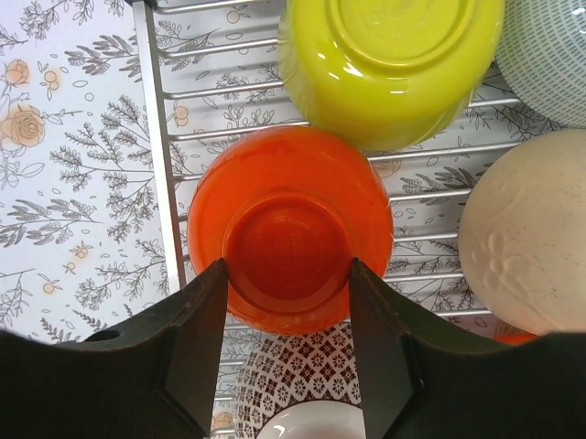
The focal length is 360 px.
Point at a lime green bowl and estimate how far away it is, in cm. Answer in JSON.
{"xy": [390, 65], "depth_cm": 14.5}
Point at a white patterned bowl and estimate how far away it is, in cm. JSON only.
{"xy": [293, 384], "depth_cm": 18.0}
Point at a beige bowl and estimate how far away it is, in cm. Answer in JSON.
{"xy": [527, 230], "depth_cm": 15.9}
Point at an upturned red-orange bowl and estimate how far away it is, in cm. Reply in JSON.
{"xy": [289, 230], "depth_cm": 14.4}
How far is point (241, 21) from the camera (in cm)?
24.0
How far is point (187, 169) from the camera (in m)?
0.256
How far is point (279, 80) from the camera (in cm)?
24.3
